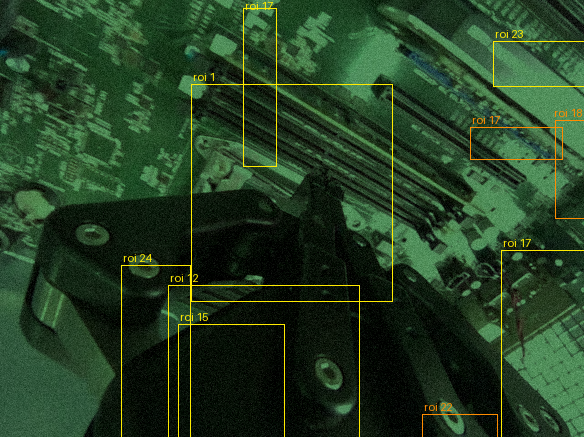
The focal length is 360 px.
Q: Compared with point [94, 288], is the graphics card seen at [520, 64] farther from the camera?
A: yes
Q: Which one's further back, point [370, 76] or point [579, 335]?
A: point [579, 335]
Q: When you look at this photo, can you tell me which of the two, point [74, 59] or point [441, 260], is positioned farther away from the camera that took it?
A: point [441, 260]
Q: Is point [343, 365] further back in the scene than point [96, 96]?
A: no
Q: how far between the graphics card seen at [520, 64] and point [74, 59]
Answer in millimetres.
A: 173
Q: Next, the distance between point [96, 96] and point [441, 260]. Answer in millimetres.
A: 210
